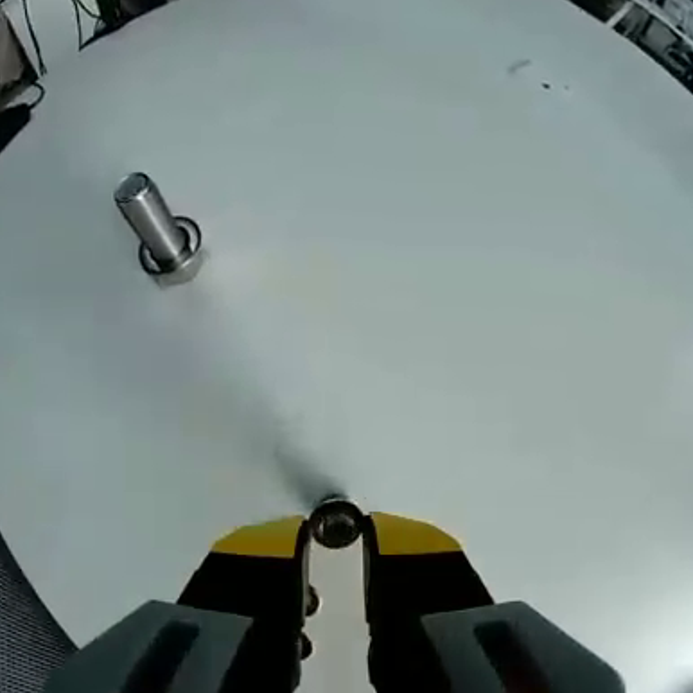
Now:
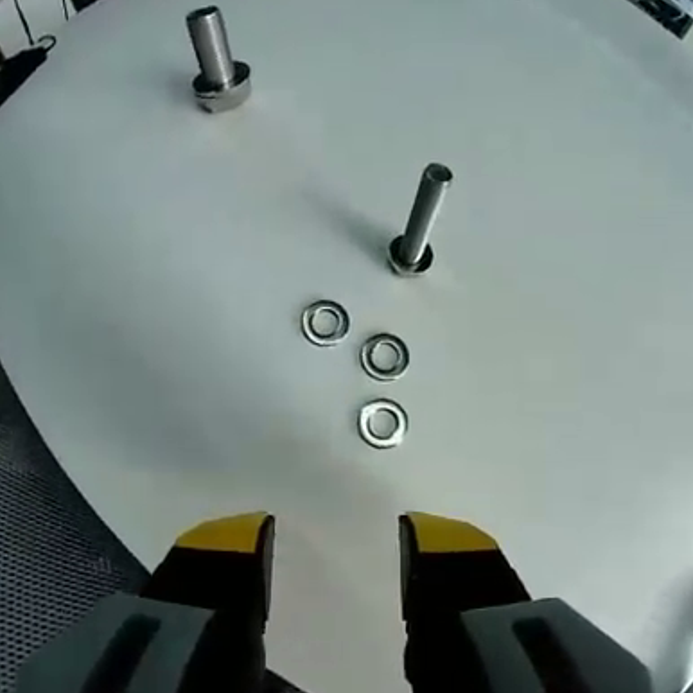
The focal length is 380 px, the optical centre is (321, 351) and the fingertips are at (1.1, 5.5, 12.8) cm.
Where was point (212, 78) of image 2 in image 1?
[158, 254]
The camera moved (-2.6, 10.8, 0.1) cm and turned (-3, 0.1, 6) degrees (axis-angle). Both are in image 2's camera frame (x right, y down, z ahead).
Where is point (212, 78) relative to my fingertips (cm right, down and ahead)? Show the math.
Match in image 1: (158, 254)
Lens distortion: too large to triangulate
Estimated depth: about 17.0 cm
Right of the camera: about -6.2 cm
Down from the camera: about -15.7 cm
From the fingertips = (right, down, depth) - fingertips = (-6.2, -15.7, 17.0) - (1.1, 5.5, 12.8) = (-7.3, -21.2, 4.2) cm
Is that point where the fingertips would close? no
